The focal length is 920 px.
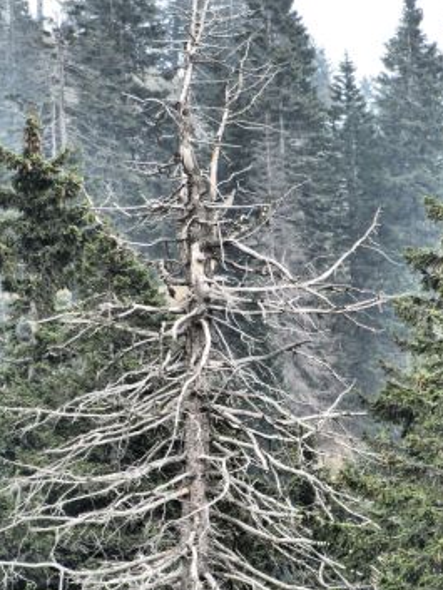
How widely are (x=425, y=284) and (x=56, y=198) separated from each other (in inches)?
357

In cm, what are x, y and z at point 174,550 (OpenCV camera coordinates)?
(-65, 359, 1263)

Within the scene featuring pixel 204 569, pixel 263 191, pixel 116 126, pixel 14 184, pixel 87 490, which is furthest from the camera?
pixel 116 126

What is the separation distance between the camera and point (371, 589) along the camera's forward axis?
14.1m

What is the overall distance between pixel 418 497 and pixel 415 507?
0.20 metres

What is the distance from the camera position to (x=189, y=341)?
48.1 ft

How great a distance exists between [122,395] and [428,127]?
50044 mm

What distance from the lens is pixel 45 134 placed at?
6158 centimetres

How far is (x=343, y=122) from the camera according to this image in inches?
2266

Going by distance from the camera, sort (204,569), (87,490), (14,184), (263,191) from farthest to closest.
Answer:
(263,191), (14,184), (87,490), (204,569)

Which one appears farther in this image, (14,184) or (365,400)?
(14,184)

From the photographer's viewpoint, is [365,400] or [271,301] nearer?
[271,301]

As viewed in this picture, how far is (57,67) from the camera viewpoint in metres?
51.7

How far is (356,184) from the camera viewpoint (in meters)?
52.3

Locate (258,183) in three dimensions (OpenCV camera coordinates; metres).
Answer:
(1.69, -5.16, 43.12)

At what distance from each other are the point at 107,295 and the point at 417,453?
299 inches

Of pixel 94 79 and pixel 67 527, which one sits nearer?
pixel 67 527

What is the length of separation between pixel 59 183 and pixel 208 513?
10856mm

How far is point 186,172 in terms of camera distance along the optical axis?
14443 mm

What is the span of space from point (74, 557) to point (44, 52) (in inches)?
1995

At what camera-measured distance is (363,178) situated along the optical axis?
53.1 m

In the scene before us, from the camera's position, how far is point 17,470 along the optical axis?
1929 cm

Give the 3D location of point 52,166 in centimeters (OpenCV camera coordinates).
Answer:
(-401, -304, 2187)
